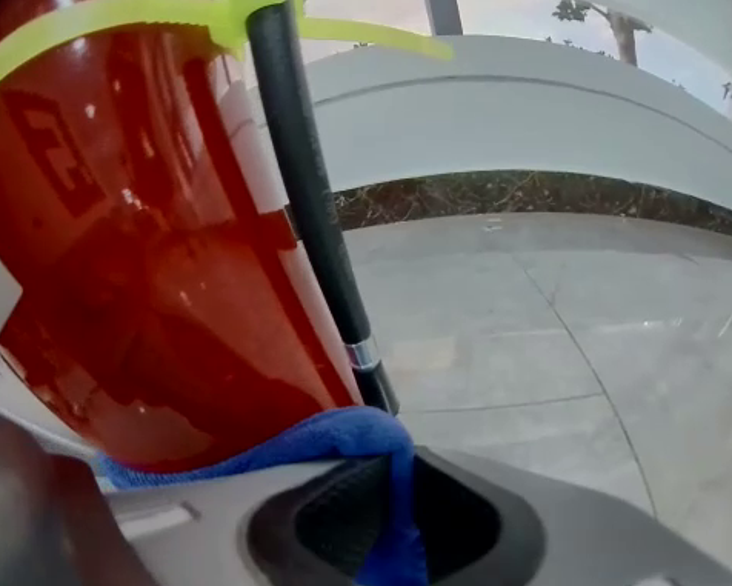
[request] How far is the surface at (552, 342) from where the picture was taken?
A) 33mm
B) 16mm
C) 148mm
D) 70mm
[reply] C
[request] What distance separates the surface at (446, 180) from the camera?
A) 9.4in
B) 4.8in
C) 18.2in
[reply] C
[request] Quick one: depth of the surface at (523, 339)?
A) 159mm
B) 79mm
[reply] A
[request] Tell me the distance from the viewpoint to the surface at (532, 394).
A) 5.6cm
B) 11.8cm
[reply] B
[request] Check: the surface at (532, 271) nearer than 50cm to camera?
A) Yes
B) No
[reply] A
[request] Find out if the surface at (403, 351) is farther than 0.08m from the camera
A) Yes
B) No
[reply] A
